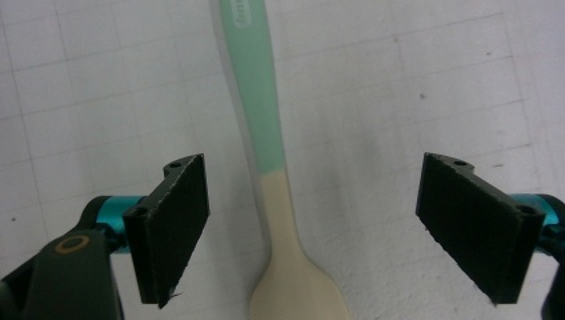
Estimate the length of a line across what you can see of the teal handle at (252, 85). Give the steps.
Physical size ≈ 1.7 cm
Edges: (237, 88), (275, 81)
Size in pixels = sqrt((275 - 237)^2 + (88 - 81)^2) = 39 px
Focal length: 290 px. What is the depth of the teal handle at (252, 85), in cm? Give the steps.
Depth = focal length * physical size / size in pixels = 290 * 1.7 / 39 = 12.6 cm
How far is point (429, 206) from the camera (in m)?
0.090
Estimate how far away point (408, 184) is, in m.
0.125
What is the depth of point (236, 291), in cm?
12.5
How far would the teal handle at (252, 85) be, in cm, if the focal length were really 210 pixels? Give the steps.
Depth = focal length * physical size / size in pixels = 210 * 1.7 / 39 = 9.2 cm
